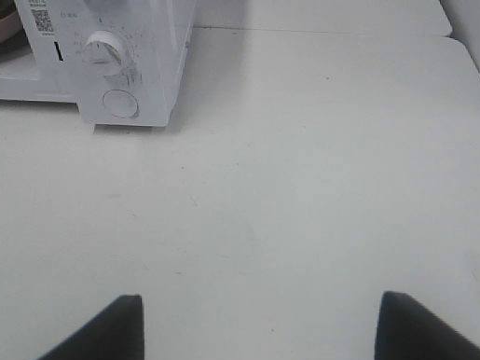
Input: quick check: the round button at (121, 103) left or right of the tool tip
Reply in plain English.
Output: Pretty sure it's left.
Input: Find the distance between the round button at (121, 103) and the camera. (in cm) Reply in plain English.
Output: It's 49.1 cm away.
